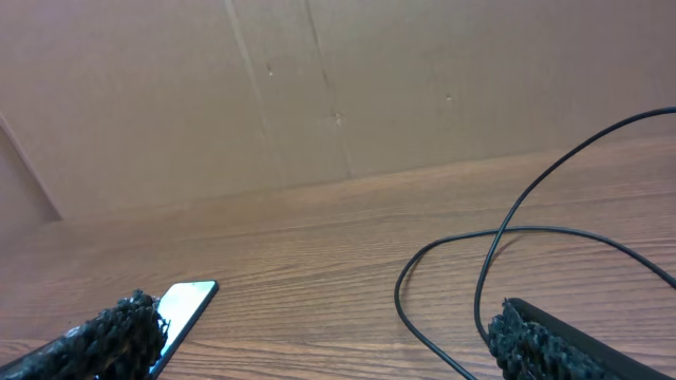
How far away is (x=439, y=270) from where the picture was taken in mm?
367

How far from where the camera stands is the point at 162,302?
17.36 inches

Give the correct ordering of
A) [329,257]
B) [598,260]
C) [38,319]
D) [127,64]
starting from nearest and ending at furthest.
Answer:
[598,260] → [329,257] → [38,319] → [127,64]

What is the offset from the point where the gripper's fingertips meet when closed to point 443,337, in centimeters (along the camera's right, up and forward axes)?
(9.3, -9.4, 20.0)

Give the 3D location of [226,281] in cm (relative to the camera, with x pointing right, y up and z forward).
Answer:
(-14.5, -12.4, 45.9)

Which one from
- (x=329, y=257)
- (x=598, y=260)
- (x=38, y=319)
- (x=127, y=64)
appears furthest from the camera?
(x=127, y=64)

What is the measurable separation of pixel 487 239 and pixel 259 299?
275 millimetres

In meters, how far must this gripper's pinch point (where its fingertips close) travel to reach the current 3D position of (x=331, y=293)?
0.30

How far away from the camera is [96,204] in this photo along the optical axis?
87.5cm

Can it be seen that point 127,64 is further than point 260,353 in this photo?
Yes

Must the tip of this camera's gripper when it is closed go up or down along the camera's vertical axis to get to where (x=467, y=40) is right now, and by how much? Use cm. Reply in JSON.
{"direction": "up", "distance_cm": 25.7}

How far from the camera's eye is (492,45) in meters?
0.51

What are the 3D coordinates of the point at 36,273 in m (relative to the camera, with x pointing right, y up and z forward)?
(-0.570, -0.163, 0.649)

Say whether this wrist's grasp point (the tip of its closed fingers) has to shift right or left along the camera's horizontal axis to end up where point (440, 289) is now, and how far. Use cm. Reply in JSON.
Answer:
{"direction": "right", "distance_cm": 10.6}

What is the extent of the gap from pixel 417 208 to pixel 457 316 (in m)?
0.20

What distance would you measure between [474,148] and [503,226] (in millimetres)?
219

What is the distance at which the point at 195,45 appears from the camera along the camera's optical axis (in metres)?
0.63

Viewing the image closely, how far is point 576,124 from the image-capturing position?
1.703 ft

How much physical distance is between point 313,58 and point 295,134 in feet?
0.47

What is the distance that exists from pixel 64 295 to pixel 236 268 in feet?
1.01

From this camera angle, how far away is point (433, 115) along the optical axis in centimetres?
57.0

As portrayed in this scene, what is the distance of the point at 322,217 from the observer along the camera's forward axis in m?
0.55

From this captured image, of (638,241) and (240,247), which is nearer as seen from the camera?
(638,241)

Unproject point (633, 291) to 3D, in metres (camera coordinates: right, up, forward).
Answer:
(0.248, -0.086, 0.283)

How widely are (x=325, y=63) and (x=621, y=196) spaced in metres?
0.45

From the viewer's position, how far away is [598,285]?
298 millimetres
